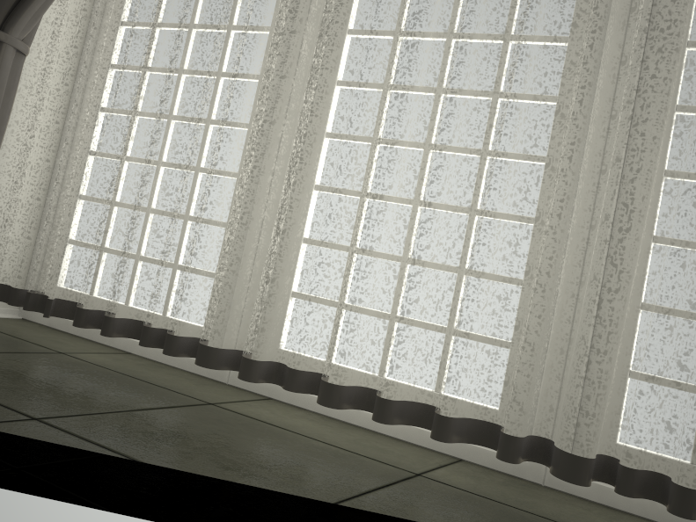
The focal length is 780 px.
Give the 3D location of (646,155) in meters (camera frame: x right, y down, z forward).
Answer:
(0.62, -0.22, 1.61)

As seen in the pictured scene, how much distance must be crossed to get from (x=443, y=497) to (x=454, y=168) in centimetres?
75

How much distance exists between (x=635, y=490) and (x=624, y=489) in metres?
0.02

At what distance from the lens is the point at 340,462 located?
1787mm

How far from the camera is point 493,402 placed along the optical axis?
5.93 ft

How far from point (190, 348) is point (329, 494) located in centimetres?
81

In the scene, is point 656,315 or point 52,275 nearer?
point 656,315

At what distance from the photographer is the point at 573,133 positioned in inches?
66.4

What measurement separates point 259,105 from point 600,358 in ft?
3.60

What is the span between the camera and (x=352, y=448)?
1.95 meters

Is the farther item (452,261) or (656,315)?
(452,261)

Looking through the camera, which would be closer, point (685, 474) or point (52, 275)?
point (685, 474)

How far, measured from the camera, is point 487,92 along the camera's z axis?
1878 millimetres

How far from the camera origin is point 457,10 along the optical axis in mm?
1942

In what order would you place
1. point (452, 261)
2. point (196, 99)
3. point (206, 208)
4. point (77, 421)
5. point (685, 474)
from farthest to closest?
point (196, 99) → point (206, 208) → point (452, 261) → point (77, 421) → point (685, 474)

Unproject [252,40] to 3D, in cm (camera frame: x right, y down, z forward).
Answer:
(-27, -62, 215)

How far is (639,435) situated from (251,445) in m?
0.82

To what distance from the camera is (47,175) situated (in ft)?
8.18

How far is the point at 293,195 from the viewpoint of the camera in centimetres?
200

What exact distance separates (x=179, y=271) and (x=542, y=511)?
3.80 feet

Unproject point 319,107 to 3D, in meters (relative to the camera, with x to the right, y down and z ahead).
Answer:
(-0.07, -0.40, 2.00)

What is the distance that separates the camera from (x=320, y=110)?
200 cm

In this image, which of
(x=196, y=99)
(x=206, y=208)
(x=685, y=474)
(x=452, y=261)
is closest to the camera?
(x=685, y=474)
